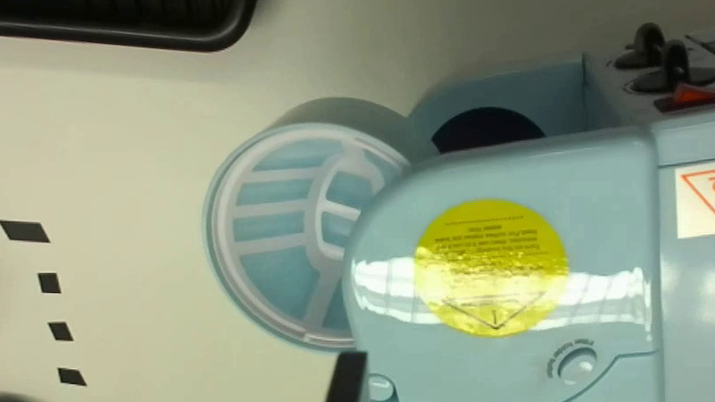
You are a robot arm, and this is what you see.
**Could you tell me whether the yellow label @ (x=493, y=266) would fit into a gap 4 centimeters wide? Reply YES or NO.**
NO.

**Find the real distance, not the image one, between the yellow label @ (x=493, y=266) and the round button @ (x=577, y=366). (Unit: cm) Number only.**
6.1

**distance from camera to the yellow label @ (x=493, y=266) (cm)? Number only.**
27.7

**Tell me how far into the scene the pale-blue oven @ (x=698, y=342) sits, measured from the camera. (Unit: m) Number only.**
0.290

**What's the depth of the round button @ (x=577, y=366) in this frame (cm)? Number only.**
29.2

